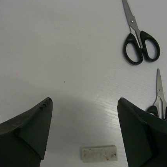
Should the hand be moved left or right to match up with the white eraser seen at (99, 154)? Reply in plain English.
Answer: Right, that's it.
Along the line the hand is pointing, how far ahead of the fingertips does the scissors seen at (140, 46) lie (m)? Reply in plain English.
Answer: Close to 0.143 m.
L/R offset to the scissors seen at (140, 46) from the tips (m)? Reply in plain English.
Answer: Close to 0.100 m right.
